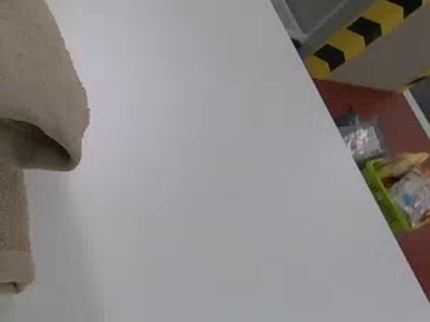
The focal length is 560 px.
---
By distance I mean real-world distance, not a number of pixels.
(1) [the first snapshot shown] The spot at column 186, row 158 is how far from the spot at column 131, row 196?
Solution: Best guess: 0.070 metres.
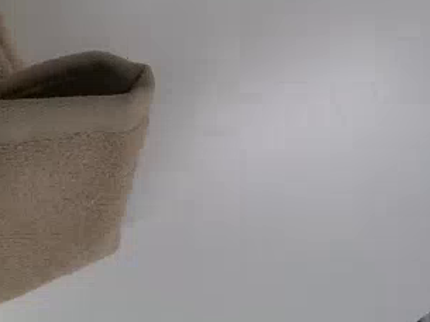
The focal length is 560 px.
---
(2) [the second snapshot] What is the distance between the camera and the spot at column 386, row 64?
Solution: Its depth is about 0.425 metres.
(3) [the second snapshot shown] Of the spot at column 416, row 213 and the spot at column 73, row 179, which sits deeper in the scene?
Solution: The spot at column 416, row 213, I'd say.
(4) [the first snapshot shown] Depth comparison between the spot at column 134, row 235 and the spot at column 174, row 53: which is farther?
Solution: I think the spot at column 174, row 53.
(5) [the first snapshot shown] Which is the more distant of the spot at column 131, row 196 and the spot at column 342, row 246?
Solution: I think the spot at column 342, row 246.
